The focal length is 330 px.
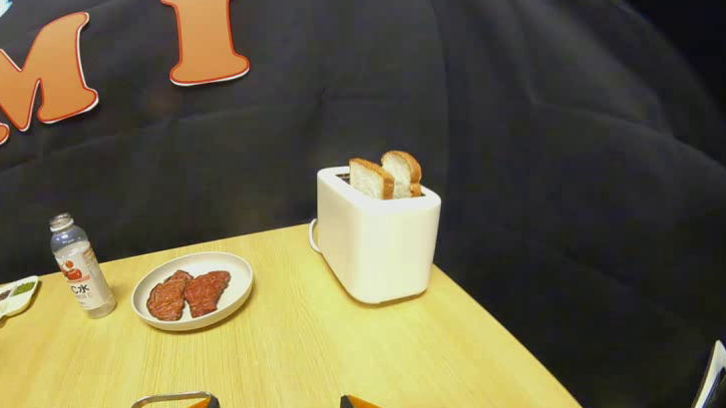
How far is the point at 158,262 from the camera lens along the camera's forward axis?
531 millimetres

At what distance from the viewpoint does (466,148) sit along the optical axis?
0.784 m

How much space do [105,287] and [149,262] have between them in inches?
6.53

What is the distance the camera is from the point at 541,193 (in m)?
0.628

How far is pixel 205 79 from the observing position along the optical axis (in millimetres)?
560

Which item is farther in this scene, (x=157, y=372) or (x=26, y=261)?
(x=26, y=261)

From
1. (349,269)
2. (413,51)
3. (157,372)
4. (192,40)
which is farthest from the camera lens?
(413,51)

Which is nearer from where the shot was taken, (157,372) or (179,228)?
(157,372)

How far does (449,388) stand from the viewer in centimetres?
27.8

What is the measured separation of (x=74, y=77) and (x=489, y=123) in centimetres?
91.0

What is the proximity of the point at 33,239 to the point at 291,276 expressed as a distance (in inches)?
25.70

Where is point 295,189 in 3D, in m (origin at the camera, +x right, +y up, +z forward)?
(-0.151, 0.040, 0.722)

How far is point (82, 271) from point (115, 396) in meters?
0.227

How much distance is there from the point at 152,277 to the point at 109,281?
13.4 cm

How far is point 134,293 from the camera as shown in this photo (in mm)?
384

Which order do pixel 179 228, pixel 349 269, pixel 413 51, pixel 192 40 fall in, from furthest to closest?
pixel 413 51 > pixel 179 228 > pixel 192 40 > pixel 349 269

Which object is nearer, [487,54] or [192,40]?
[192,40]

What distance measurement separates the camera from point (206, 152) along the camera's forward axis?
0.609m

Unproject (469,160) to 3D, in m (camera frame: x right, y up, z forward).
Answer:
(0.273, 0.133, 0.784)

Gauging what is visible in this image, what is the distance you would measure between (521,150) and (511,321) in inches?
18.13

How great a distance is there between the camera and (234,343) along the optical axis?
13.13 inches

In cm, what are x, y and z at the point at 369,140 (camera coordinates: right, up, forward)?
(2.1, 17.3, 76.0)

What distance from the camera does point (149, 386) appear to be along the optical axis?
9.55 inches
